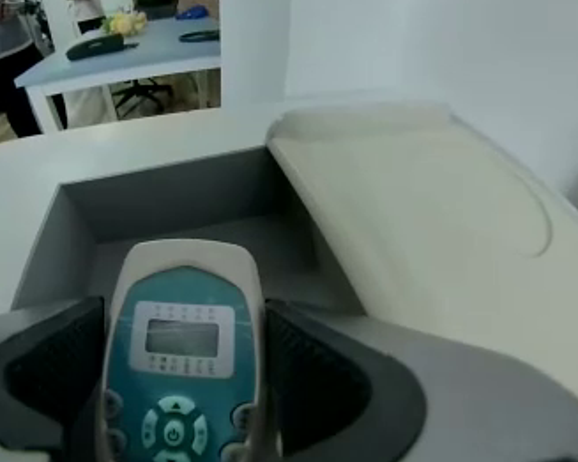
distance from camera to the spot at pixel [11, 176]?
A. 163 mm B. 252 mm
A

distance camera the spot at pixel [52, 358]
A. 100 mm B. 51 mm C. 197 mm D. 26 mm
B

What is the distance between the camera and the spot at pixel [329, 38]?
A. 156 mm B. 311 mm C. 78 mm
B

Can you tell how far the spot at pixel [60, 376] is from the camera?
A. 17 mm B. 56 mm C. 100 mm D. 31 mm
B

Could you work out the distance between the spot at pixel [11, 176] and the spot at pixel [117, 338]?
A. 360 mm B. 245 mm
B

